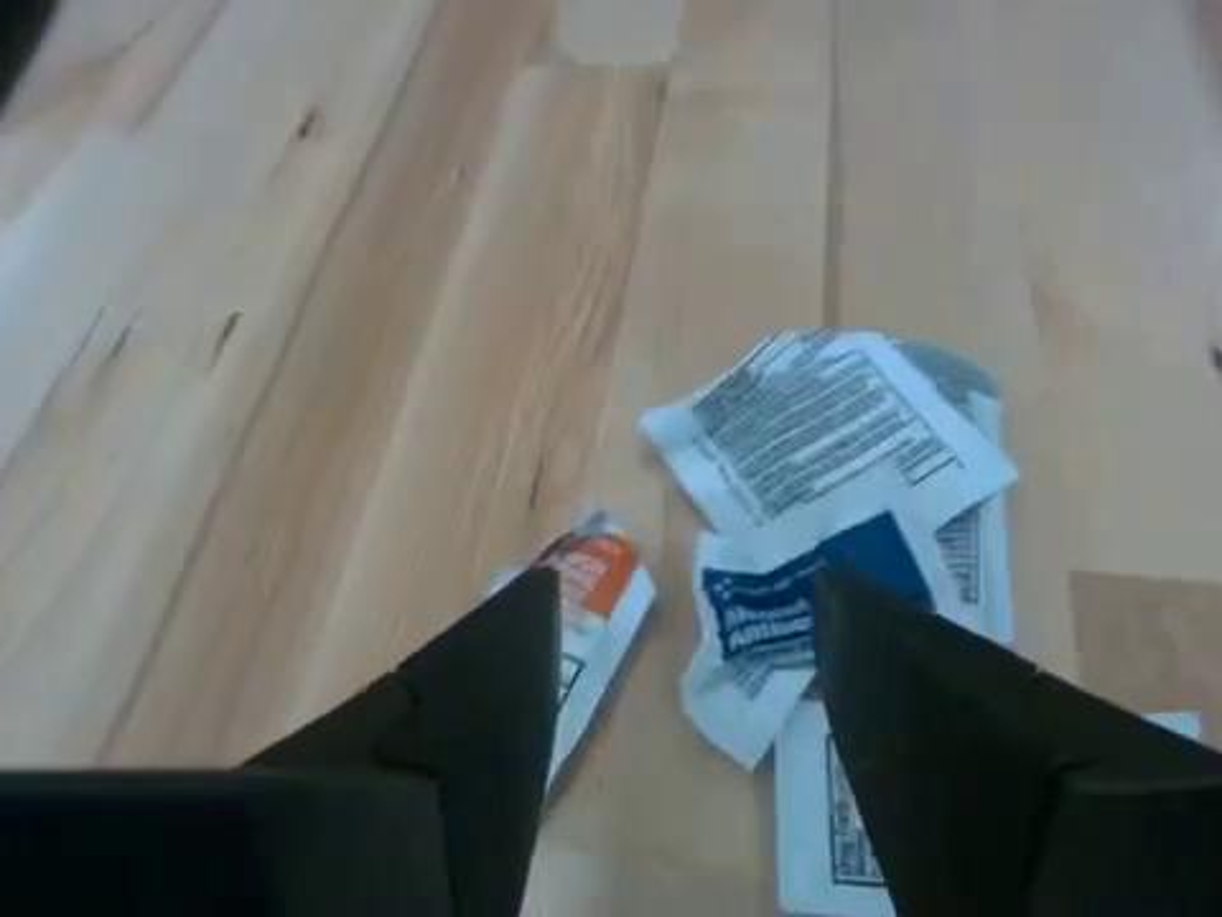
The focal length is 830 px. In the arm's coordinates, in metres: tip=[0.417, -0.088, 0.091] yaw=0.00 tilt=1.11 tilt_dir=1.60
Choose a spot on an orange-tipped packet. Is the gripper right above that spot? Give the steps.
Orange-tipped packet: at (589, 612)
Where the gripper would land: (692, 725)
Error right in the picture ~ -0.016 m
Error up in the picture ~ 0.020 m
Picture right, in the arm's axes = (cos(yaw), sin(yaw)) = (cos(0.00), sin(0.00)) = (1.000, 0.000)
Picture up, in the arm's axes = (-sin(yaw), cos(yaw)) = (0.000, 1.000)
Move = error right * picture right + error up * picture up = -0.016 * (1.000, 0.000) + 0.020 * (0.000, 1.000) = (-0.016, 0.020) m
New position = tip + move = (0.417, -0.088) + (-0.016, 0.020) = (0.401, -0.068) m
Distance to move = sqrt((-0.016)**2 + 0.020**2) = 0.026 m
Lined up (within 0.02 m)? 0.026 >= 0.02, so no
